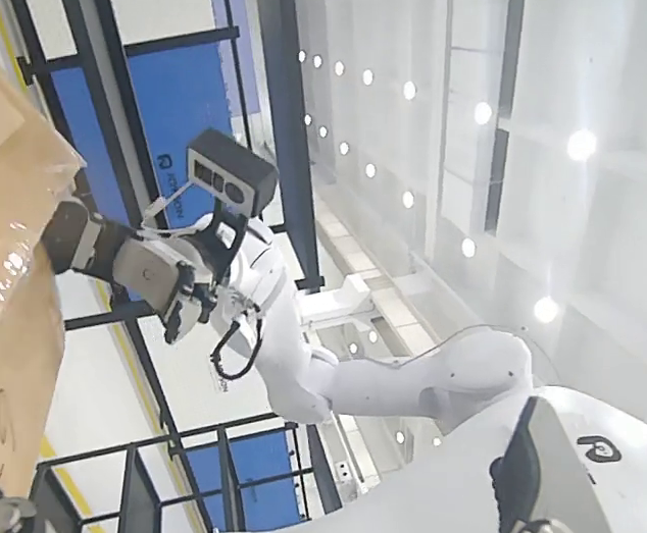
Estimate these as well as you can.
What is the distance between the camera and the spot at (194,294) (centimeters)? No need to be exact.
Depth: 40 centimeters.
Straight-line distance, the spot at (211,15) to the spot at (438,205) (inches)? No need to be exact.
Looks like 160 inches.
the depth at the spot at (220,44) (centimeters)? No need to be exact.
The camera is 282 centimeters from the spot at (220,44).
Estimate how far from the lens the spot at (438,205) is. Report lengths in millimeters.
It's about 6315 millimeters away.
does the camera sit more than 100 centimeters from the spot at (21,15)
yes
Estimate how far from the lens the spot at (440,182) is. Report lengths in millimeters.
It's 6269 millimeters away.
